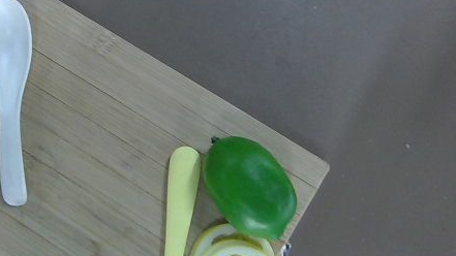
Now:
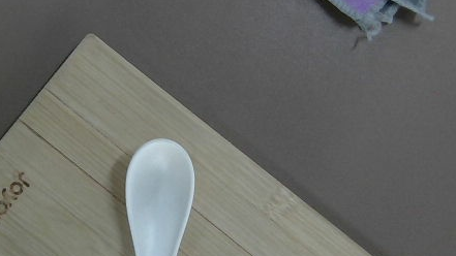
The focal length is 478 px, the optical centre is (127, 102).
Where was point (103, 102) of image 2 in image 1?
out of view
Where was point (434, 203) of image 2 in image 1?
[233, 35]
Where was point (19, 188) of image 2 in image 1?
out of view
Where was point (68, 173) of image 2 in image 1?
out of view
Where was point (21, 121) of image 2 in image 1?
out of view
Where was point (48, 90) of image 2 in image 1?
out of view
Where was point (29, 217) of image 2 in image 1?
out of view
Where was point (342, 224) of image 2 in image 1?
[163, 58]
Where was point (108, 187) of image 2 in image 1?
out of view
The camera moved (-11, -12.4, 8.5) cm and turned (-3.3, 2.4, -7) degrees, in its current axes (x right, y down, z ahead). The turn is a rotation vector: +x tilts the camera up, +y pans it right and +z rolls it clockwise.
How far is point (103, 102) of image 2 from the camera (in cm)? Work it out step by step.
Same point in image 1: out of view, so can't triangulate
Depth by eye ≈ 26.7 cm
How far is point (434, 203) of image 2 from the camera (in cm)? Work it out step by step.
Same point in image 1: (233, 35)
Lens distortion: small
Without the rotation = (233, 35) rotated by (3.3, -2.4, 7) degrees = (222, 20)
Parallax in x = 222 − 434 = -212 px
Pixels from centre = 222 − 127 = 95 px
Depth = (focal length × move right − pixels from centre × move ahead) / parallax = (478 × (-11) − 95 × 8.5) / (-212) = (-5258 − 807.5) / (-212) = -6065.5 / (-212) = 28.6 cm
